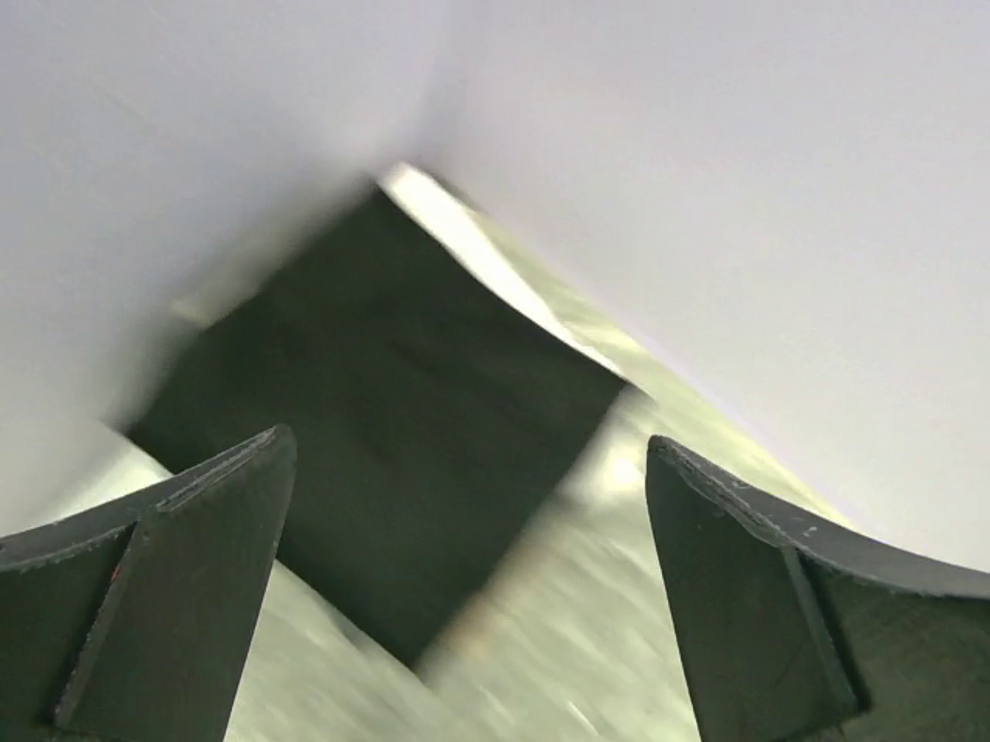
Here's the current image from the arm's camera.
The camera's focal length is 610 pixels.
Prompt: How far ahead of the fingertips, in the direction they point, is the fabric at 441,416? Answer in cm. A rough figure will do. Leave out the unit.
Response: 14

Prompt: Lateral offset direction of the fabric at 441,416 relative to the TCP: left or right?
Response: left

